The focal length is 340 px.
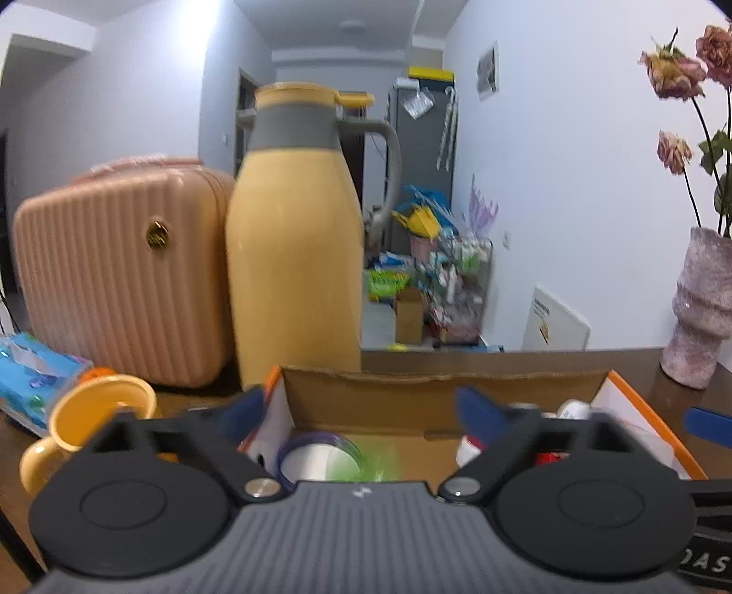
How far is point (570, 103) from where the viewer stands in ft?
3.16

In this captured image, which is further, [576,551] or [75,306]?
[75,306]

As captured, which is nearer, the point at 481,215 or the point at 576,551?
the point at 576,551

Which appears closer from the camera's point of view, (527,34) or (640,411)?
(640,411)

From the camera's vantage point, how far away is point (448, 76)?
8.111 ft

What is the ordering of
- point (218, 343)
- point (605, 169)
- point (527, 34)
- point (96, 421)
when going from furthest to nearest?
point (527, 34) → point (605, 169) → point (218, 343) → point (96, 421)

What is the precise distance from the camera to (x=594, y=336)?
0.94 m

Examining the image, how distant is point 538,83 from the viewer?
1160 millimetres

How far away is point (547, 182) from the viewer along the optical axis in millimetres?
1228

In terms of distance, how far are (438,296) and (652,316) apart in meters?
1.49

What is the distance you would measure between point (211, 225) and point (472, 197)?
2210 mm

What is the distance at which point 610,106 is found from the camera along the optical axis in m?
0.74

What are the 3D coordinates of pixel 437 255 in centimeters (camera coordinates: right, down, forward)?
(48.5, -32.5, 221.3)

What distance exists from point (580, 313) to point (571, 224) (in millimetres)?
335

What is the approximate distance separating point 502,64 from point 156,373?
2.14m

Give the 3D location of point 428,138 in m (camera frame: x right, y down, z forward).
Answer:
(0.543, -1.393, 2.596)

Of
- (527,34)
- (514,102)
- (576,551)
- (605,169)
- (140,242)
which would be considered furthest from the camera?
(514,102)

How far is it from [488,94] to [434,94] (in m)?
0.87

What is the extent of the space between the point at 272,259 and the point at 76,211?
9.08 inches

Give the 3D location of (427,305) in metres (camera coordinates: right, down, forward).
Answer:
(0.429, 0.005, 2.278)

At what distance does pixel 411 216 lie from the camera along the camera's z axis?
2581 millimetres

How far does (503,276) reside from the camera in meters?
1.72

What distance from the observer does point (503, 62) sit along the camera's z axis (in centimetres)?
148.3
